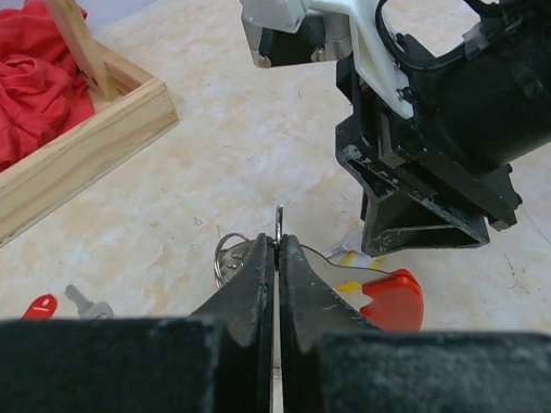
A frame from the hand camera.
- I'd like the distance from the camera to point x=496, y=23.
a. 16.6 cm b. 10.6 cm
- a.
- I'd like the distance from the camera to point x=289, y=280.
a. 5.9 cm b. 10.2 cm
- b.
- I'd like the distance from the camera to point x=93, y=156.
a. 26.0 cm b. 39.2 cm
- b.
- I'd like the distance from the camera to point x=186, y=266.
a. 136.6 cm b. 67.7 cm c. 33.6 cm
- c.
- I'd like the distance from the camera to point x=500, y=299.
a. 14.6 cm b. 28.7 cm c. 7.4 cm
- b.
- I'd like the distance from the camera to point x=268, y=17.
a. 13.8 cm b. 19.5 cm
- a.
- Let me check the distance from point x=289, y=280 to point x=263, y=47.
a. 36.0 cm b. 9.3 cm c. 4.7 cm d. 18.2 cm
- b.
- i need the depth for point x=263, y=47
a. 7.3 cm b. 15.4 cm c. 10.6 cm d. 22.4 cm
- b.
